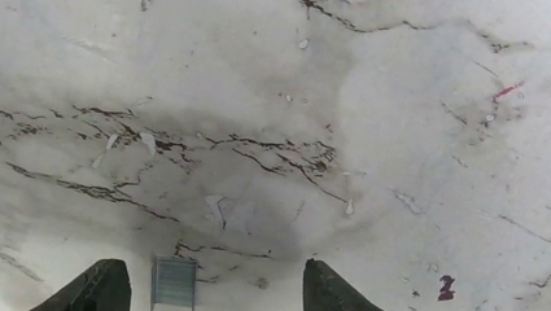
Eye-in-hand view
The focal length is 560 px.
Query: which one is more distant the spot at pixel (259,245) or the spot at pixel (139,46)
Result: spot at pixel (259,245)
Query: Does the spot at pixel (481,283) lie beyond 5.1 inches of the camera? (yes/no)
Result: yes
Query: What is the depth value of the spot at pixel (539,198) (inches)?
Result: 5.9
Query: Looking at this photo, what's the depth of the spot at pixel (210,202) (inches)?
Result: 6.0
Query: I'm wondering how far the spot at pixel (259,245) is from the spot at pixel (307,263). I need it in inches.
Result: 0.6
